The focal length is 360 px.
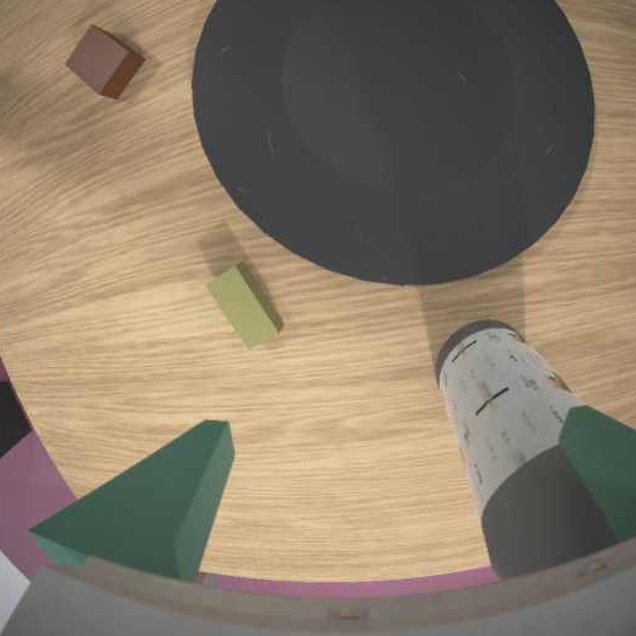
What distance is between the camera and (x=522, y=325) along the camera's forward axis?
0.662ft

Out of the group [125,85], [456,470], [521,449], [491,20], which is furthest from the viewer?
[456,470]

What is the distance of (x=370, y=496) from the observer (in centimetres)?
26.4

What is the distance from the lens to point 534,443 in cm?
10.3

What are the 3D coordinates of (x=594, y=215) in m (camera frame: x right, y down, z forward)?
(0.175, -0.063, 0.171)

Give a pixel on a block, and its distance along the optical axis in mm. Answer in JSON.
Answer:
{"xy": [246, 306], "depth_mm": 202}

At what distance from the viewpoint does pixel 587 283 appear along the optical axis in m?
0.186

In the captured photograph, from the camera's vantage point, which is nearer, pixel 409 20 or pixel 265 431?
pixel 409 20

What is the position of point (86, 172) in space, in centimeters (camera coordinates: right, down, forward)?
(-16.2, -10.1, 19.8)

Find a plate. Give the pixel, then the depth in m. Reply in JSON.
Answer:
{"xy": [394, 114], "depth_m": 0.166}

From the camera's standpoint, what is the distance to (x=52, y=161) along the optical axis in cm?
19.7

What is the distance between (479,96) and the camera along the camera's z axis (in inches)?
6.13

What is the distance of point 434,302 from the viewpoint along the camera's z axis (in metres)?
0.204

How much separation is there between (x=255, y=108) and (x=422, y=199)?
0.103 m

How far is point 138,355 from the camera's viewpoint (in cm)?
24.2

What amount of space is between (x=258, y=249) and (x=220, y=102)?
3.50 inches

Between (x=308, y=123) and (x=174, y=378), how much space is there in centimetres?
19.4

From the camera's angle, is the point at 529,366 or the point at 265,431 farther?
the point at 265,431

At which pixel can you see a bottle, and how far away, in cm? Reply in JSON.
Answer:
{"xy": [517, 451], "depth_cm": 10.7}
